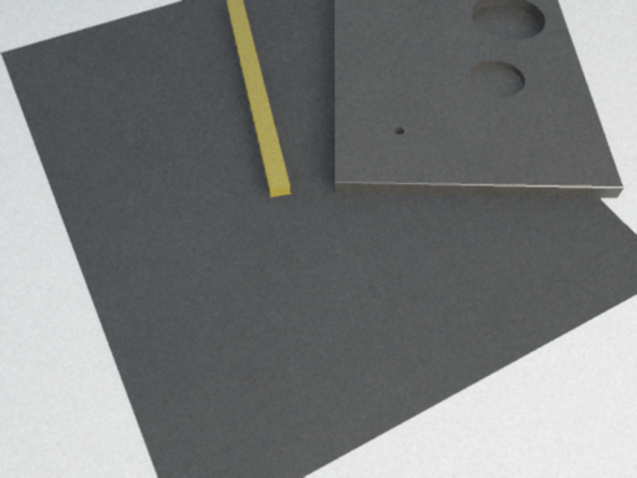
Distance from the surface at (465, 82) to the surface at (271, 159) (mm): 140
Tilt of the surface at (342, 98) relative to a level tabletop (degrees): 0
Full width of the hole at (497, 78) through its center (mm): 36
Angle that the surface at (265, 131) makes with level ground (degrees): 1
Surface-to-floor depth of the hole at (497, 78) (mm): 4
